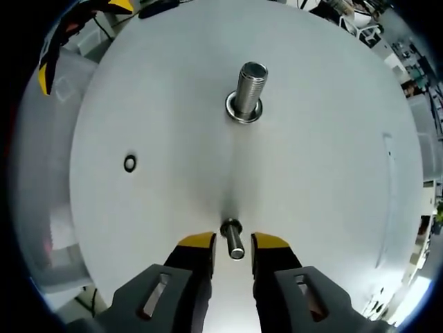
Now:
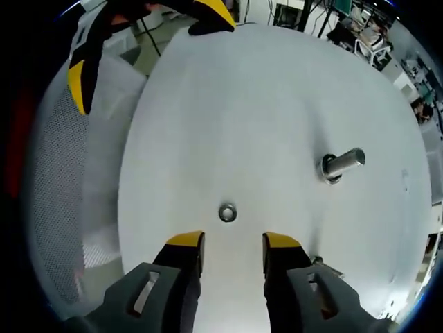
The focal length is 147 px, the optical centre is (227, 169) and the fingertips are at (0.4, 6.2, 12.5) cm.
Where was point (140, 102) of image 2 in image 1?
[90, 87]
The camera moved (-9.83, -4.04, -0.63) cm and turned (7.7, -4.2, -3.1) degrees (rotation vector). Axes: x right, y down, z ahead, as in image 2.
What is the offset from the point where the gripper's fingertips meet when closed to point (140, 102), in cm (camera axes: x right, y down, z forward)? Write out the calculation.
Match in image 1: (90, 87)
Lens distortion: too large to triangulate
Depth by eye ≈ 19.9 cm
Right of the camera ≈ -14.7 cm
Down from the camera ≈ -11.4 cm
Offset = (right, down, depth) - fingertips = (-14.7, -11.4, 19.9) - (0.4, 6.2, 12.5) = (-15.1, -17.6, 7.4) cm
If I closed now, would that point be between the fingertips? no
